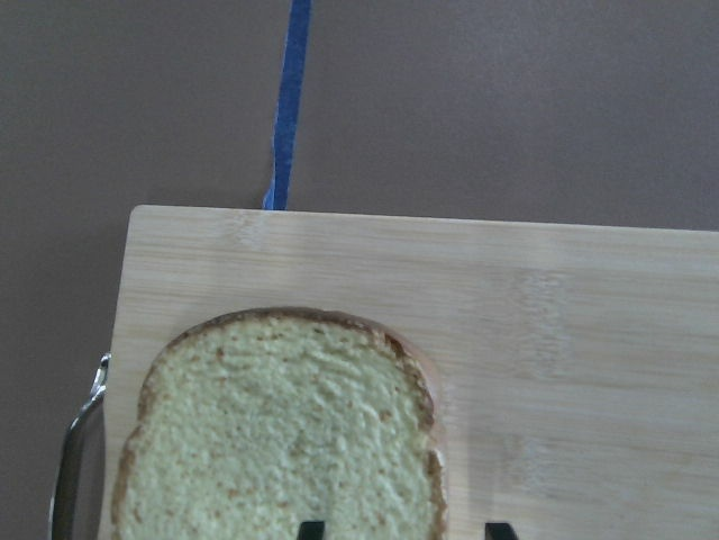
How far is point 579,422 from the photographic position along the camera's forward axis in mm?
177

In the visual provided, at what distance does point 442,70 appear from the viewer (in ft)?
0.714

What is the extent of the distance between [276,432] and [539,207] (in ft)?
0.423

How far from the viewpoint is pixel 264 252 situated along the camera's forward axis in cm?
20.3

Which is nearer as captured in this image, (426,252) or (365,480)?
(365,480)

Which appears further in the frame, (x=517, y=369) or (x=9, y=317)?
(x=9, y=317)

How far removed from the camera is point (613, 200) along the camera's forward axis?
0.199 metres

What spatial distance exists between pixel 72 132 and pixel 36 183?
0.029 m

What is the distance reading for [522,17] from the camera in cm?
21.5

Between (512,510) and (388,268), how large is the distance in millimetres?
94

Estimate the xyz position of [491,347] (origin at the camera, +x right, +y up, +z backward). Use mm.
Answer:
(46, -28, -184)

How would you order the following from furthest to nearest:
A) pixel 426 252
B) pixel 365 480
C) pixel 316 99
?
pixel 316 99, pixel 426 252, pixel 365 480

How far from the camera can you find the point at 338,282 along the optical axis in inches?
7.72

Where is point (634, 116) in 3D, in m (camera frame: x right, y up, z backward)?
(0.107, 0.059, -0.203)

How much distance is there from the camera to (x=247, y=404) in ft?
0.576

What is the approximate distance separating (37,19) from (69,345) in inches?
6.36

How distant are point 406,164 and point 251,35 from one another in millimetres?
94

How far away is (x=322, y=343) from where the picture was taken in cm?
17.4

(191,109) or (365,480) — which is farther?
(191,109)

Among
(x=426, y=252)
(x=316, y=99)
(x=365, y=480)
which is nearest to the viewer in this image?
(x=365, y=480)

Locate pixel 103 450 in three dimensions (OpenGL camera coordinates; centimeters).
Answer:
(-10.8, -7.6, -21.8)

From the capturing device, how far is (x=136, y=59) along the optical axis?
0.242m

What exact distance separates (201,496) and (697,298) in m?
0.181
